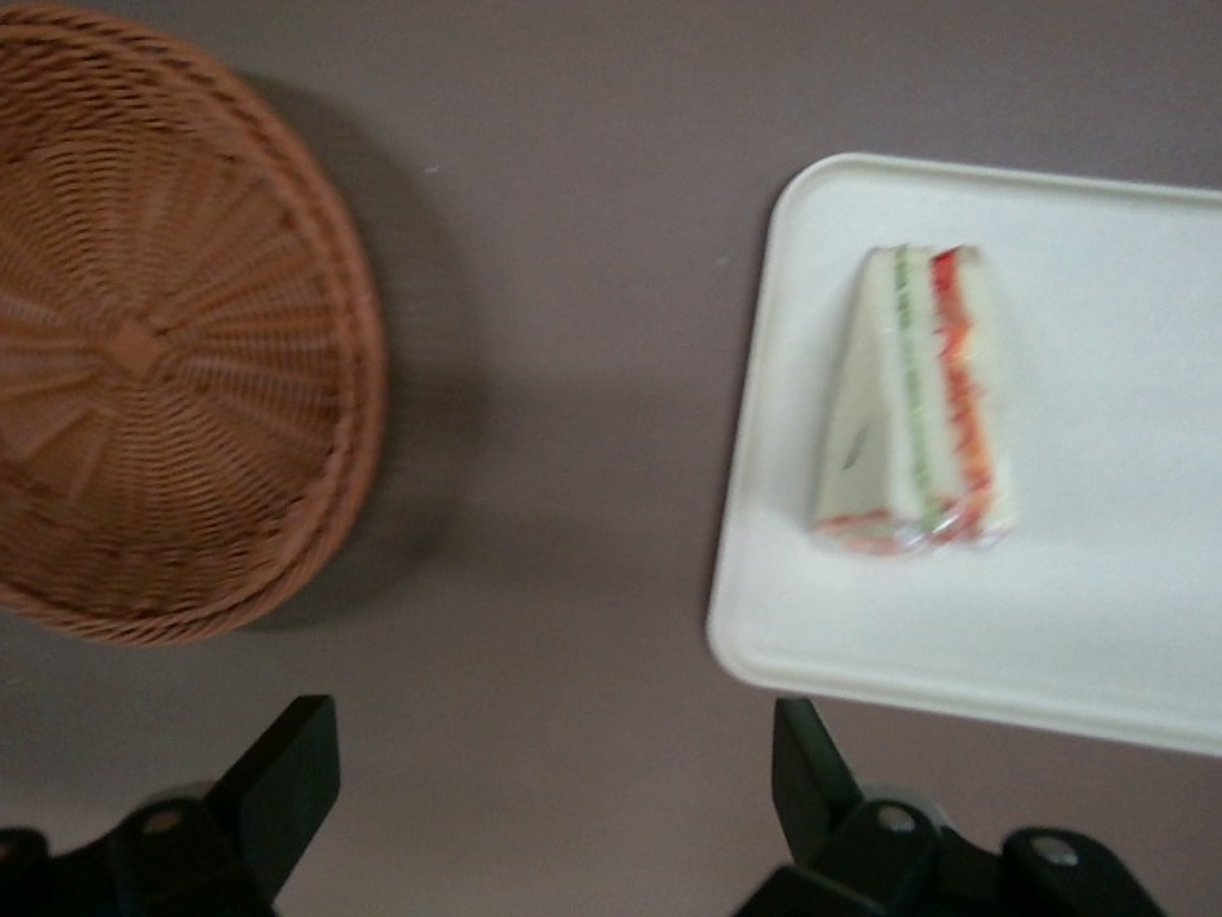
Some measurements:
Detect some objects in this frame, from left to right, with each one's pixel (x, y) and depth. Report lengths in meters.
1. brown wicker basket: [193, 362]; 0.377 m
2. wrapped sandwich: [915, 457]; 0.301 m
3. white tray: [1100, 616]; 0.372 m

